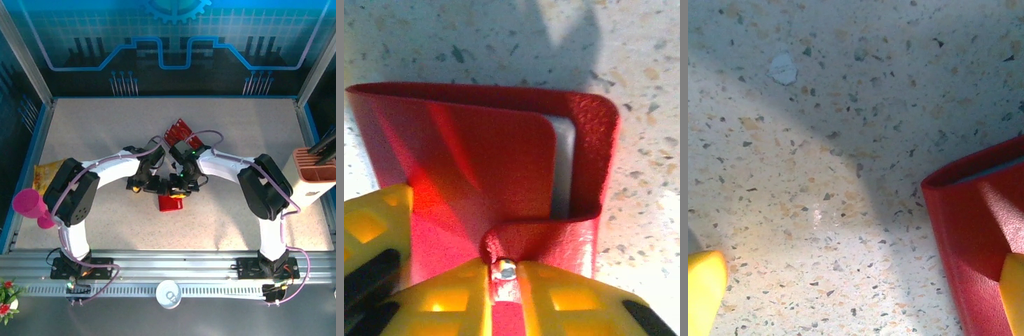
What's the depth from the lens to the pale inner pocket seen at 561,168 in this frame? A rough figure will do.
7 cm
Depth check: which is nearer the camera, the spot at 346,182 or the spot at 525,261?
The spot at 525,261
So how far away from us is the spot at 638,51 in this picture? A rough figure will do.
6 cm
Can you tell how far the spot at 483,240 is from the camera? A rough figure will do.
9 cm
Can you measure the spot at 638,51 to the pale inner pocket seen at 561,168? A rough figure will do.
3 cm
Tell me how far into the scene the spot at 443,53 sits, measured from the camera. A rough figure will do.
8 cm
